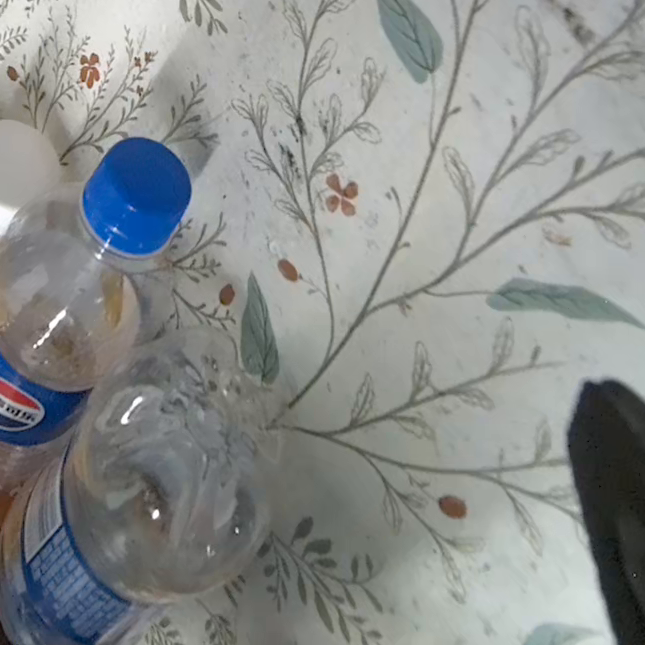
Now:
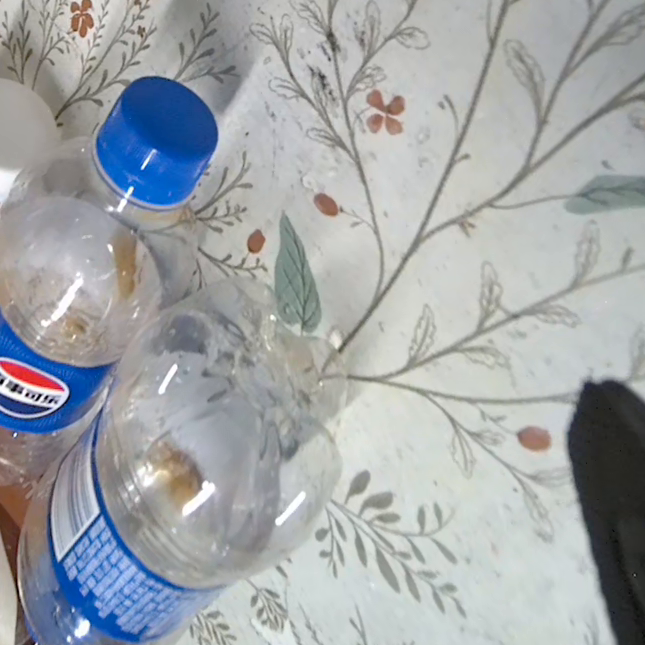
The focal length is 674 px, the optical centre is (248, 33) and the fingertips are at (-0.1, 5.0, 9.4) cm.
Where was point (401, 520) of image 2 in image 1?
[337, 566]
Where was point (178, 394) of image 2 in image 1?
[138, 426]
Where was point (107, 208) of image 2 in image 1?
[92, 251]
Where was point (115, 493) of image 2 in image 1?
[78, 507]
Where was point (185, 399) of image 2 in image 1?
[144, 431]
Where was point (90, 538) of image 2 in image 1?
[53, 545]
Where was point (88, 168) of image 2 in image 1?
[77, 214]
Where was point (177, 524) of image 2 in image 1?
[130, 542]
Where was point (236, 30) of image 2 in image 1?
[220, 102]
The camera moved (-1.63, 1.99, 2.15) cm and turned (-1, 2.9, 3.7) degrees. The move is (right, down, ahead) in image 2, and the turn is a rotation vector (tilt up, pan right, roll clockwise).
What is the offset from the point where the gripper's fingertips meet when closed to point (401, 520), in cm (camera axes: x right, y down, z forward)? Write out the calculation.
In image 1: (337, 566)
Lens distortion: small
Corrected for the turn = (337, 566) rotated by (1, -2.9, -3.7) degrees = (335, 538)
Disparity in x = 335 − 401 = -66 px
Pixels from centre = 335 − 248 = 87 px
Depth = (focal length × move right − pixels from centre × move ahead) ÷ disparity = (674 × (-1.63) − 87 × 2.15) ÷ (-66) = (-1098.62 − 187.05) ÷ (-66) = -1285.67 ÷ (-66) = 19.5 cm
Right of the camera ≈ 4.5 cm
Down from the camera ≈ 13.2 cm
From the fingertips = (right, down, depth) − fingertips = (4.5, 13.2, 19.5) − (-0.1, 5.0, 9.4) = (4.6, 8.2, 10.1) cm
Between the fingers? no
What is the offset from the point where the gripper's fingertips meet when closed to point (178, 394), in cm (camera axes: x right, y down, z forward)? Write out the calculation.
In image 1: (138, 426)
Lens distortion: small
Corrected for the turn = (138, 426) rotated by (1, -2.9, -3.7) degrees = (129, 421)
Disparity in x = 129 − 178 = -49 px
Pixels from centre = 129 − 248 = -119 px
Depth = (focal length × move right − pixels from centre × move ahead) ÷ disparity = (674 × (-1.63) − (-119) × 2.15) ÷ (-49) = (-1098.62 − (-255.85)) ÷ (-49) = -842.77 ÷ (-49) = 17.2 cm
Right of the camera ≈ -1.8 cm
Down from the camera ≈ 8.6 cm
From the fingertips = (right, down, depth) − fingertips = (-1.8, 8.6, 17.2) − (-0.1, 5.0, 9.4) = (-1.7, 3.6, 7.8) cm
Between the fingers? no
